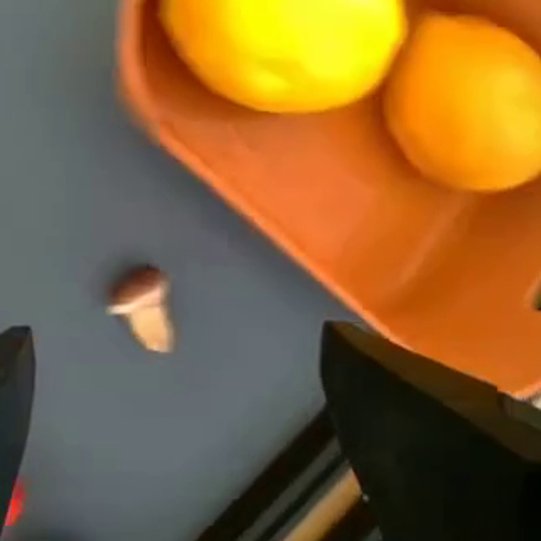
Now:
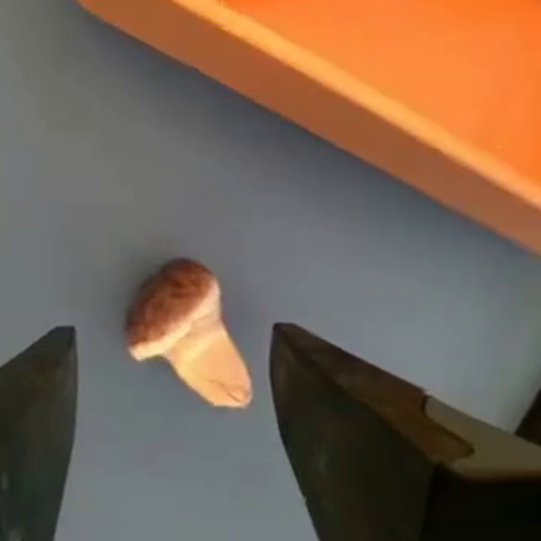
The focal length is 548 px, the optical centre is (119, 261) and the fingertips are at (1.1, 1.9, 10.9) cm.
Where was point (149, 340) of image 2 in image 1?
[119, 304]
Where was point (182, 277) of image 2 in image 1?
[145, 274]
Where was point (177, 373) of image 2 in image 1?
[130, 326]
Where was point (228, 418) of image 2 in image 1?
[155, 357]
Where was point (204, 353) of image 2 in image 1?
[148, 318]
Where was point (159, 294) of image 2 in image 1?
[130, 281]
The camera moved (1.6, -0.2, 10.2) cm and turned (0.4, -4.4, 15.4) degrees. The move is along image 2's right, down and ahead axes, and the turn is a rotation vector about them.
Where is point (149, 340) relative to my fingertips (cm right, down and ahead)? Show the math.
Same point in image 1: (119, 304)
Lens distortion: small
With the camera's turn undone = (119, 304) rotated by (-0.4, 4.4, -15.4) degrees = (173, 301)
Shift in y = 301 − 340 = -39 px
Pixels from centre = 301 − 261 = 40 px
Depth = (focal length × move down − pixels from centre × move ahead) / shift = (548 × (-0.2) − 40 × 10.2) / (-39) = (-109.6 − 408) / (-39) = -517.6 / (-39) = 13.3 cm
Right of the camera = (x − centre x) × depth / focal length = (149 − 119) × 13.3 / 548 = 0.7 cm
Down from the camera = (y − centre y) × depth / focal length = (340 − 261) × 13.3 / 548 = 1.9 cm
Offset = (right, down, depth) − fingertips = (0.7, 1.9, 13.3) − (1.1, 1.9, 10.9) = (-0.4, 0.0, 2.4) cm
If I closed now, would that point be between the fingertips? no
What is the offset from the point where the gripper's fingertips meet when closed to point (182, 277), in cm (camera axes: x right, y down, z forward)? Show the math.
Same point in image 1: (145, 274)
Lens distortion: small, but there's too little parallax to triangulate reliably
Depth by eye ≈ 12.8 cm
Right of the camera = (x − centre x) × depth / focal length = (182 − 119) × 12.8 / 548 = 1.5 cm
Down from the camera = (y − centre y) × depth / focal length = (277 − 261) × 12.8 / 548 = 0.4 cm
Offset = (right, down, depth) − fingertips = (1.5, 0.4, 12.8) − (1.1, 1.9, 10.9) = (0.4, -1.5, 1.9) cm
If I closed now, would that point be between the fingertips? no
